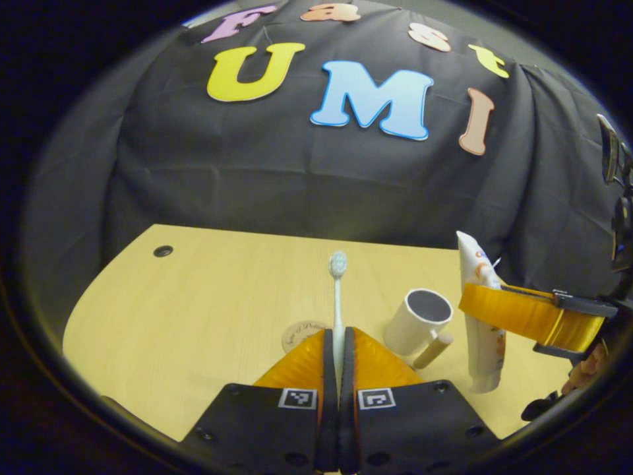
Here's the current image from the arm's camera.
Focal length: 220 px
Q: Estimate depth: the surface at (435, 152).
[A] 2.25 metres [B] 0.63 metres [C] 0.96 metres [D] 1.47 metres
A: B
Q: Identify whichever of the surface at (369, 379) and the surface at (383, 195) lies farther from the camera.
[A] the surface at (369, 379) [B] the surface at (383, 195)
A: B
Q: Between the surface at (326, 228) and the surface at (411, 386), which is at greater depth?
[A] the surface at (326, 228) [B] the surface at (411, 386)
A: A
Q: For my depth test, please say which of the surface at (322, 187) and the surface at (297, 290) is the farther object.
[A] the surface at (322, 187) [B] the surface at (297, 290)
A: A
